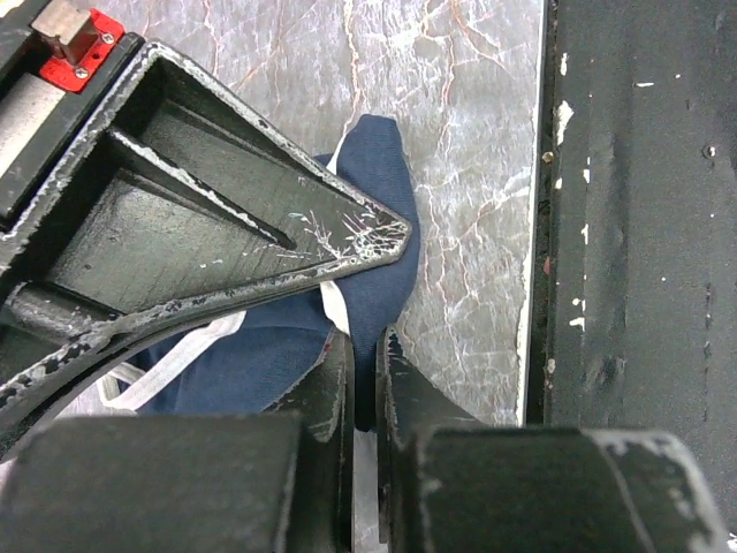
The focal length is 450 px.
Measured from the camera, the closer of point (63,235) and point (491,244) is point (63,235).
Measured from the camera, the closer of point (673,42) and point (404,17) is point (673,42).
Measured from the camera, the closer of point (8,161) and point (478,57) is point (8,161).
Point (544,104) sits 14 centimetres from the camera.
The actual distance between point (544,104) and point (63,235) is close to 13 centimetres.
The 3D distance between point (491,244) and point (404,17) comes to 9 centimetres.
